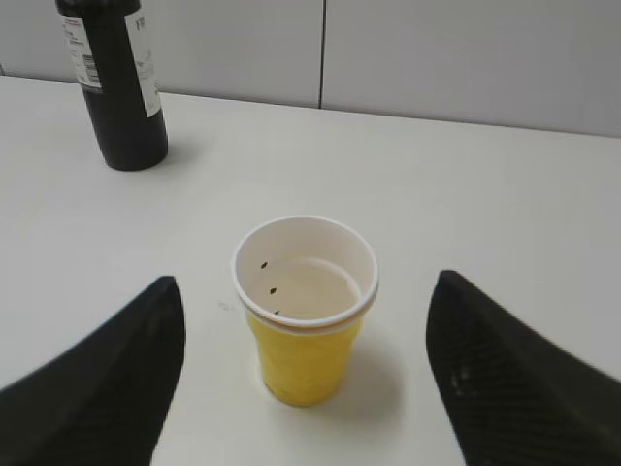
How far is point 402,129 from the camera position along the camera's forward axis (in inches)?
18.74

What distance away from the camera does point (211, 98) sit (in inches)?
20.78

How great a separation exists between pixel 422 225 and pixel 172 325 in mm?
281

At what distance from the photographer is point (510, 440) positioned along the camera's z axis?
3.19 inches

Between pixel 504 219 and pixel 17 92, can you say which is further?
pixel 17 92

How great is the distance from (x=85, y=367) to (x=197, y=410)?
19.2 centimetres

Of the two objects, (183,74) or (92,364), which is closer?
(92,364)

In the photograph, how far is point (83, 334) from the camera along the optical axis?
0.946 ft

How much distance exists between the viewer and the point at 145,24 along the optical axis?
0.369m

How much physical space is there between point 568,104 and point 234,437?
0.436m

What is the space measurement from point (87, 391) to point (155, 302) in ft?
0.102

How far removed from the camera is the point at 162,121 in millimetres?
417

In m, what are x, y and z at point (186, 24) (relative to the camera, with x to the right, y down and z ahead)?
(-0.130, -0.196, 0.494)

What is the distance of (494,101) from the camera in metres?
0.489

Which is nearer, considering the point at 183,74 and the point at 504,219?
the point at 504,219

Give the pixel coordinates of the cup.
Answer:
(304, 316)

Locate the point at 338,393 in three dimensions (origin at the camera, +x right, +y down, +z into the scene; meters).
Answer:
(0.014, 0.097, 0.260)

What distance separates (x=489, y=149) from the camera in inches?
17.63
